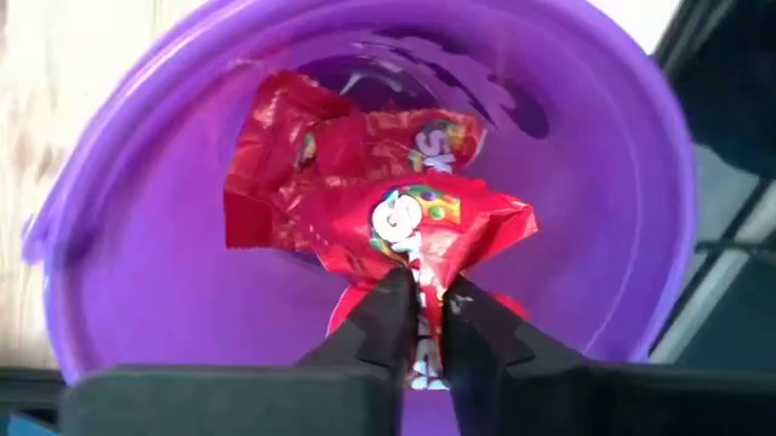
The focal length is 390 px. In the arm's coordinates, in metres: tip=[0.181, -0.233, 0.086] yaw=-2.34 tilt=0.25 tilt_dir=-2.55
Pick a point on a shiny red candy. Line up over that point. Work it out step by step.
Shiny red candy: pixel (418, 230)
Going straight down, the gripper lands at: (364, 186)
Gap right in the picture ≈ -0.005 m (measured parallel to the ground, though from here the point appears right of the landing spot)
Gap up in the picture ≈ 0.021 m (measured parallel to the ground, though from here the point appears below the landing spot)
Picture right, in the arm's axes = (cos(yaw), sin(yaw)) = (cos(-2.34), sin(-2.34)) = (-0.696, -0.718)
Picture up, in the arm's axes = (-sin(yaw), cos(yaw)) = (0.718, -0.696)
Move = gap right × picture right + gap up × picture up = -0.005 × (-0.696, -0.718) + 0.021 × (0.718, -0.696) = (0.019, -0.011) m
Target = tip + move = (0.181, -0.233) + (0.019, -0.011) = (0.200, -0.244) m
Distance to move = √(0.019² + (-0.011)²) = 0.022 m
Lined up already (within 0.02 m)? 0.022 ≥ 0.02, so no
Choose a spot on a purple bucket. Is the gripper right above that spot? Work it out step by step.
Purple bucket: pixel (146, 291)
Going straight down, the gripper lands at: (364, 186)
Gap right in the picture ≈ -0.070 m
Gap up in the picture ≈ 0.009 m (measured parallel to the ground, though from here the point appears below the landing spot)
Picture right, in the arm's axes = (cos(yaw), sin(yaw)) = (cos(-2.34), sin(-2.34)) = (-0.696, -0.718)
Picture up, in the arm's axes = (-sin(yaw), cos(yaw)) = (0.718, -0.696)
Move = gap right × picture right + gap up × picture up = -0.070 × (-0.696, -0.718) + 0.009 × (0.718, -0.696) = (0.055, 0.044) m
Target = tip + move = (0.181, -0.233) + (0.055, 0.044) = (0.236, -0.189) m
Distance to move = √(0.055² + 0.044²) = 0.070 m
Lined up (within 0.02 m)? 0.070 ≥ 0.02, so no
